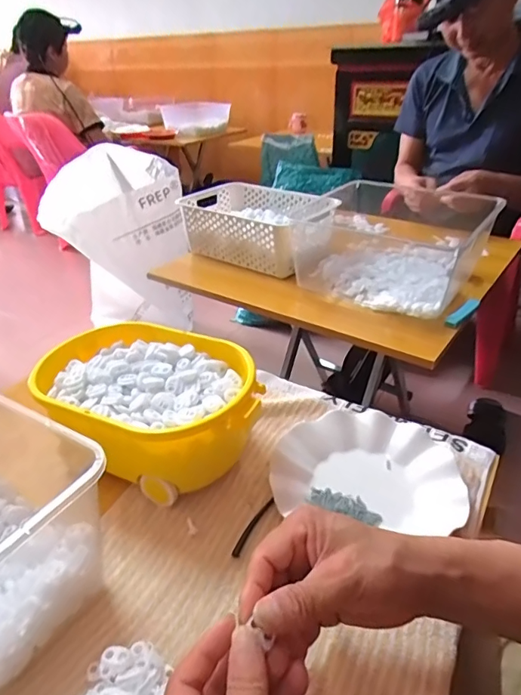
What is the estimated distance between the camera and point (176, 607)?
0.39 meters

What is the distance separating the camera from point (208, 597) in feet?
1.29

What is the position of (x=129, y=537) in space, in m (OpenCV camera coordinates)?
(-0.121, 0.176, 0.444)

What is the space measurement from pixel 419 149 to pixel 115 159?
894mm

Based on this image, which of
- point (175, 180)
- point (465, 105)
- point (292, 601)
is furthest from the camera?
point (175, 180)

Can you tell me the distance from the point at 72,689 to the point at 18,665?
0.140 feet

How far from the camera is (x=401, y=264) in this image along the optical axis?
92.5 cm

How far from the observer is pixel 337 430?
0.53 metres

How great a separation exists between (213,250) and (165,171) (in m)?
0.56

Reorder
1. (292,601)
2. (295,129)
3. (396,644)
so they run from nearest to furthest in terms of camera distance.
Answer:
(292,601)
(396,644)
(295,129)

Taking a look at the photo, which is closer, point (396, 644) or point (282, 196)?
point (396, 644)

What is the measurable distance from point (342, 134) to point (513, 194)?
0.82 metres

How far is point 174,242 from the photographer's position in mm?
1468

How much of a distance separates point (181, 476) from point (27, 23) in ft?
7.07

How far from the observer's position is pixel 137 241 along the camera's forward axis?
4.569ft

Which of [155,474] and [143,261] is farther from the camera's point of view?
[143,261]

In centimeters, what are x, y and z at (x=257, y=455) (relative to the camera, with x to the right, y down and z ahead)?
(-0.3, 11.8, 52.9)

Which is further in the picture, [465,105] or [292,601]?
[465,105]

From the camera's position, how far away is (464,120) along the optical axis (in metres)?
1.25

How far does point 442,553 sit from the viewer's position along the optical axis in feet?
1.03

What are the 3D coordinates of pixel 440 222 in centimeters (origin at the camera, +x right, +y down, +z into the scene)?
(51.7, -35.9, 137.8)

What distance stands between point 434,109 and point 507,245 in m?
0.45

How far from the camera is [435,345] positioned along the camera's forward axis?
725 mm
